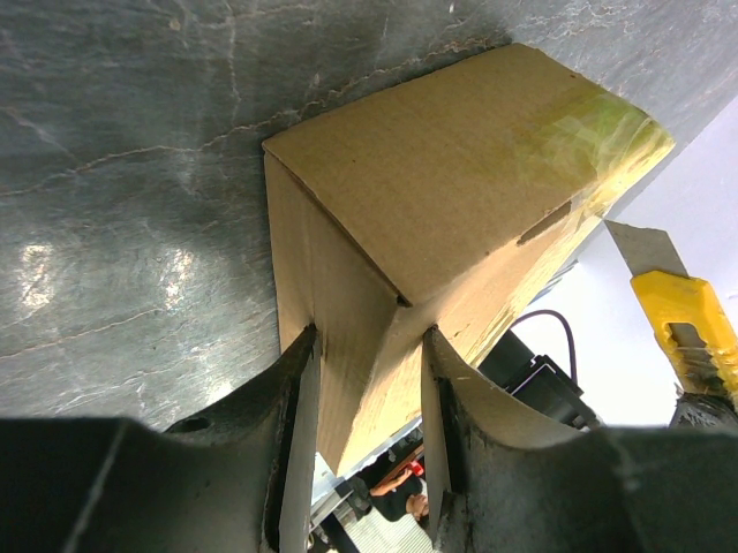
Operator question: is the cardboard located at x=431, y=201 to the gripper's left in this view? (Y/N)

N.

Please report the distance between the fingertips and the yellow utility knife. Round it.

Around 10 centimetres, I'd say.

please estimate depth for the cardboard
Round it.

I'd estimate 9 centimetres.

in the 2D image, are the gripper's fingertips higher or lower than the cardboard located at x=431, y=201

In the 2D image, the gripper's fingertips appear lower than the cardboard located at x=431, y=201.

